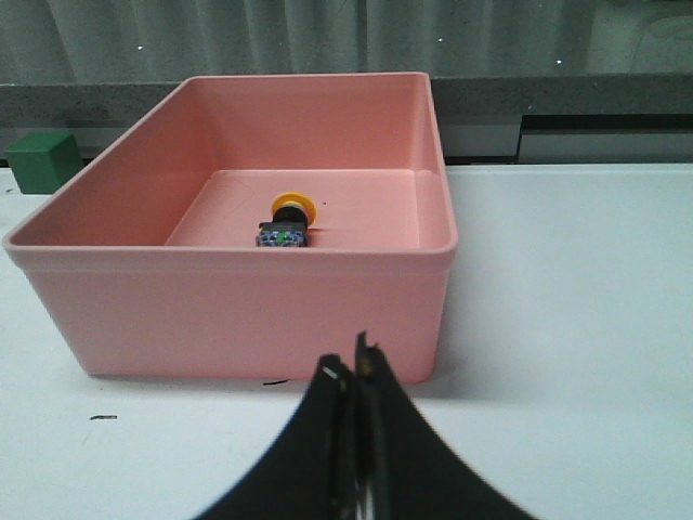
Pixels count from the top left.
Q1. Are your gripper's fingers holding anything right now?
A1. No, nothing is held.

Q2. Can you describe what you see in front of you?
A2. A pink bin with a small yellow-topped black device inside sits on a white table, with a green block behind it to the left and dark gripper fingers in the foreground.

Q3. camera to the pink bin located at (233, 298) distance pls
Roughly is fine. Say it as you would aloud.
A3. twenty-eight centimetres

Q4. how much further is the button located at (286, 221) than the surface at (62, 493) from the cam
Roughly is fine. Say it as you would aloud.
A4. sixteen centimetres

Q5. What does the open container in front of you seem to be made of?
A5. Smooth plastic

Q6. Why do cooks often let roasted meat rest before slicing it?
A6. Resting helps the meat keep more of its juices when it is cut.

